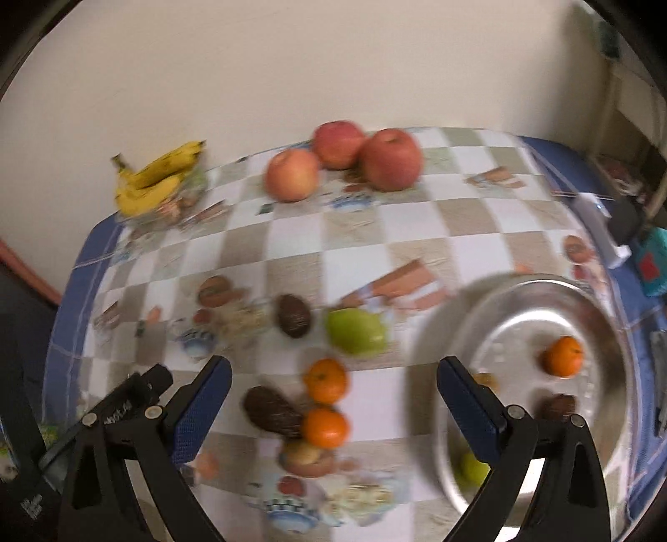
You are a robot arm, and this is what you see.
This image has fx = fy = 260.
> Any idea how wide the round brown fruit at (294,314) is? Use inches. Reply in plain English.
Width-wise, the round brown fruit at (294,314) comes in at 1.4 inches.
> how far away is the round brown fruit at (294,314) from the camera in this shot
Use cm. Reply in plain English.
The round brown fruit at (294,314) appears at a camera distance of 21.8 centimetres.
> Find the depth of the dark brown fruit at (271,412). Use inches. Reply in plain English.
The dark brown fruit at (271,412) appears at a camera distance of 7.1 inches.
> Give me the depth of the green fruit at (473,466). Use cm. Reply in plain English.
Measured from the camera, the green fruit at (473,466) is 13.1 centimetres away.
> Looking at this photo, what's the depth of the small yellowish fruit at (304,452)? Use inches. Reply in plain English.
The distance from the camera to the small yellowish fruit at (304,452) is 6.7 inches.
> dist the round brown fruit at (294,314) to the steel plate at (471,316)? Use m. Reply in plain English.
The direct distance between the round brown fruit at (294,314) and the steel plate at (471,316) works out to 0.148 metres.
